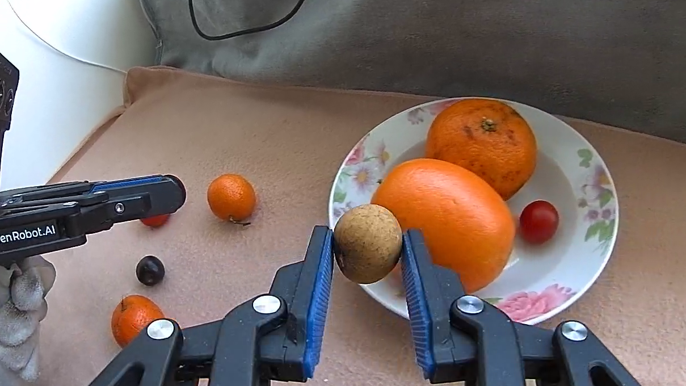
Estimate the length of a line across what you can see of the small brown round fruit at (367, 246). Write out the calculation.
True size: about 2.8 cm
Endpoints: (367, 204), (367, 284)
Apparent size = 284 - 204 = 80 px
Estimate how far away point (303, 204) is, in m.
0.254
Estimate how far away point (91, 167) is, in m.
0.349
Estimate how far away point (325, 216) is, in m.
0.243
